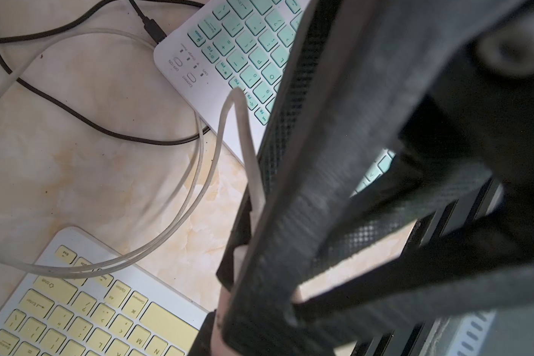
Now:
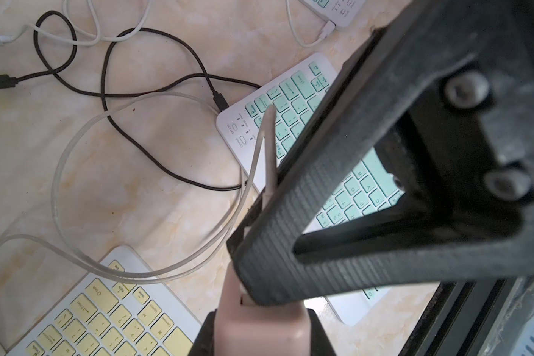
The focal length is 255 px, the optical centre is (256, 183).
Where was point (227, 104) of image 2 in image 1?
[164, 33]
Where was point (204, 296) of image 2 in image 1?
[177, 264]
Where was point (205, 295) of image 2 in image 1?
[178, 263]
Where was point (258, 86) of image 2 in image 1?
[200, 4]
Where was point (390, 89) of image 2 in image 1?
moved
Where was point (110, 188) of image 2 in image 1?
[35, 162]
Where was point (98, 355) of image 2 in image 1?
[67, 348]
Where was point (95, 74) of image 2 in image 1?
out of view
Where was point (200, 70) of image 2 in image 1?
out of view
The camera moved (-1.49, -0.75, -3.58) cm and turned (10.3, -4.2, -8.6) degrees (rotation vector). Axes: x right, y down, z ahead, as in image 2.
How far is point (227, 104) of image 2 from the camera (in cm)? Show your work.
Same point in image 1: (164, 33)
Lens distortion: small, but non-square pixels can throw off triangulation
Depth: about 27.3 cm
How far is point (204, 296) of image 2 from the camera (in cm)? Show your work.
Same point in image 1: (177, 264)
Lens distortion: small, but non-square pixels can throw off triangulation
Depth: about 25.1 cm
